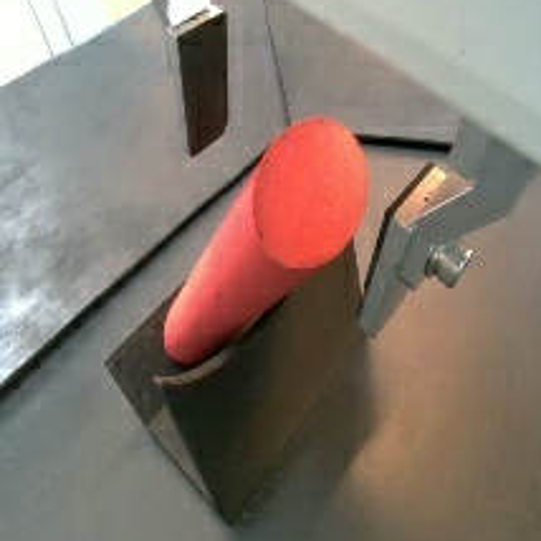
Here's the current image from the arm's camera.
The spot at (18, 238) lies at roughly 346 mm from the camera.
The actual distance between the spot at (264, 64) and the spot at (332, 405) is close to 389 mm.
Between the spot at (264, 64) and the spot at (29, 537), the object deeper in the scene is the spot at (264, 64).
